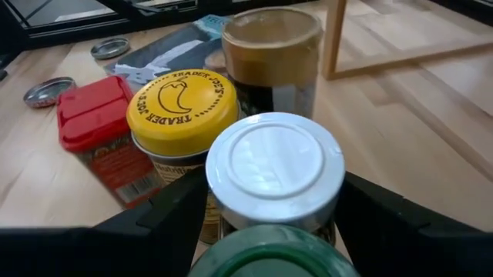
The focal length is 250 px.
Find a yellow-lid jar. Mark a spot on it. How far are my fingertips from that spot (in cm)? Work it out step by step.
Where the fingertips would meet: at (270, 180), depth ≈ 10.9 cm
Yellow-lid jar: at (182, 108), depth ≈ 11.4 cm
Forward = object depth − fingertip depth = 11.4 − 10.9 = 0.5 cm
Right of the fingertips ≈ -3.9 cm
Down from the fingertips ≈ -3.2 cm
Total distance = √(forward² + right² + down²) = √(0.5² + (-3.9)² + (-3.2)²) = 5.1 cm
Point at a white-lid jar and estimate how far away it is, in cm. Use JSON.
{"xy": [262, 154], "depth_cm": 8.2}
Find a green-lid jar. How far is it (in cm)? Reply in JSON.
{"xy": [269, 261], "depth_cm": 6.1}
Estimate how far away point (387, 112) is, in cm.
24.1
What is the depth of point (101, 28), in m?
0.445
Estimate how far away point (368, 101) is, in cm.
25.5
